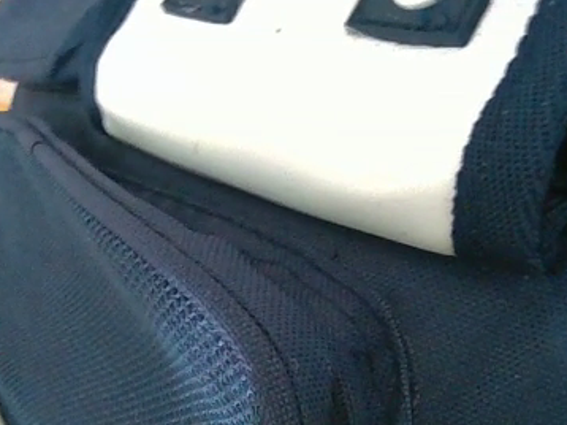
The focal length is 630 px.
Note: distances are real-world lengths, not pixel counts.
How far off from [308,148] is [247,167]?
1.7 centimetres

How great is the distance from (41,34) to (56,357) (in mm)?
114

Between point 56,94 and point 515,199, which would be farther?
point 56,94

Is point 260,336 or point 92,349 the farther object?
point 92,349

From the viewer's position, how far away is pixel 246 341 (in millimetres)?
86

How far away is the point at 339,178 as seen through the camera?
0.106 meters

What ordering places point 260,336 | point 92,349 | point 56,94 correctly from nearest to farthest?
1. point 260,336
2. point 92,349
3. point 56,94

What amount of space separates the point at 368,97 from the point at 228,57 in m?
0.040

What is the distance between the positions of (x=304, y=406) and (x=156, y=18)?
11.1cm

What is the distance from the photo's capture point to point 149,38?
155 millimetres

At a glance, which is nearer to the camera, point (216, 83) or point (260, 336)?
point (260, 336)

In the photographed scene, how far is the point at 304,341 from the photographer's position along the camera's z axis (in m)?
0.086

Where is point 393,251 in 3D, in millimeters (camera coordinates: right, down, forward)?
(20, 7, 111)

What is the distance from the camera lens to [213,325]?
3.59 inches

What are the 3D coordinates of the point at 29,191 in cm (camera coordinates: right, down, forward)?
(-6.4, -0.5, 15.8)

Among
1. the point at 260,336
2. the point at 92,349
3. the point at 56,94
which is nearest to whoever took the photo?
the point at 260,336

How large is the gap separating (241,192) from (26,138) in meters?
0.068

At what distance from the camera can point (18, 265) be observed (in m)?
0.161

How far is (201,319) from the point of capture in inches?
3.71

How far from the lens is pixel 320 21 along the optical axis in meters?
0.120

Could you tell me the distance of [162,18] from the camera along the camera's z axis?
0.155 m

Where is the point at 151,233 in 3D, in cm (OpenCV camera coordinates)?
(-2.5, 0.4, 11.6)
